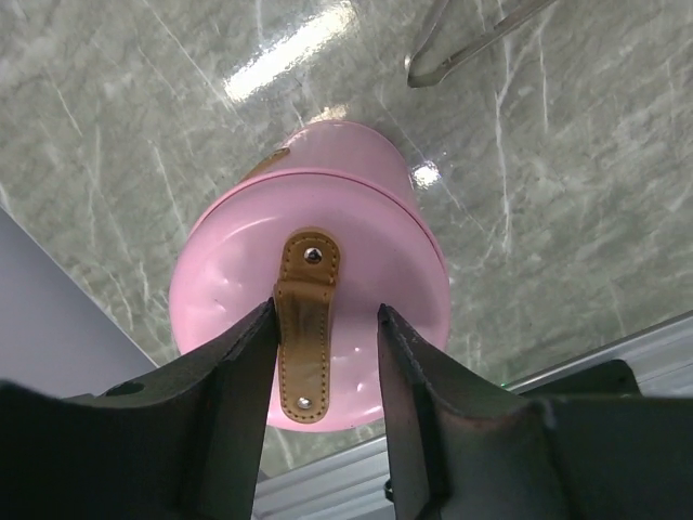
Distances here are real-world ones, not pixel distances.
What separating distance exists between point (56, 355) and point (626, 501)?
1.313 ft

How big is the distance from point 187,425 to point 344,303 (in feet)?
0.28

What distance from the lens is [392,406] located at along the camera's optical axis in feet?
0.34

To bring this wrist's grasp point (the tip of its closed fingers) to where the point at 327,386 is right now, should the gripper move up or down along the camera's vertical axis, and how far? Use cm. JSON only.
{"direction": "down", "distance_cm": 3.0}

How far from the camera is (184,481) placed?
0.07 meters

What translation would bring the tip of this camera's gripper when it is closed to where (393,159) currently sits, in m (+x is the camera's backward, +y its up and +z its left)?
(-0.090, 0.076, -0.033)

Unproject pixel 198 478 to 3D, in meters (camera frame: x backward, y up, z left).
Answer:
(-0.071, -0.037, 0.025)

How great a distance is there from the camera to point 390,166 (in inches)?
8.43

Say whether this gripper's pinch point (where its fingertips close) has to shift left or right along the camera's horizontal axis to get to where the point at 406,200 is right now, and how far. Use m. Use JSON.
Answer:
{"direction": "right", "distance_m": 0.028}

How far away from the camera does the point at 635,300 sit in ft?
1.07

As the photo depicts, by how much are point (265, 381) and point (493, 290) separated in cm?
24.5

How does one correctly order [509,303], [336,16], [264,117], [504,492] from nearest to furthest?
[504,492] → [336,16] → [264,117] → [509,303]

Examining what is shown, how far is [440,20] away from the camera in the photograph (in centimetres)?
24.9

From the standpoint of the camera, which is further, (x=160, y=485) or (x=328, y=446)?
(x=328, y=446)

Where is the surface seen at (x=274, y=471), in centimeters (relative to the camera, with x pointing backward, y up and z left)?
(-43.1, -21.4, 7.2)

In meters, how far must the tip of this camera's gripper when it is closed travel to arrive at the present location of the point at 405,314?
0.03

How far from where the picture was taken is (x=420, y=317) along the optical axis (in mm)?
150

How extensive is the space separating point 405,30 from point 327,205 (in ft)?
0.57

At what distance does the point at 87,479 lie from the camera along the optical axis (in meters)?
0.05

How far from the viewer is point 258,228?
13.6 cm

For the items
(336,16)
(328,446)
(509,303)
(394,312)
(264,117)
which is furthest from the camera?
(328,446)

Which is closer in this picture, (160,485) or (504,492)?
(504,492)

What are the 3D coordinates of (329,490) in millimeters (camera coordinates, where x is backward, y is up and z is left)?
(-434, -234, 16)

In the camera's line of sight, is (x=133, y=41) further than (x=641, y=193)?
No

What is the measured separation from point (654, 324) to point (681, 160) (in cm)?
13.1

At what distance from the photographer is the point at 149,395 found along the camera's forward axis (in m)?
0.07

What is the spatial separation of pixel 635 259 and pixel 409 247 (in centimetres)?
25.6
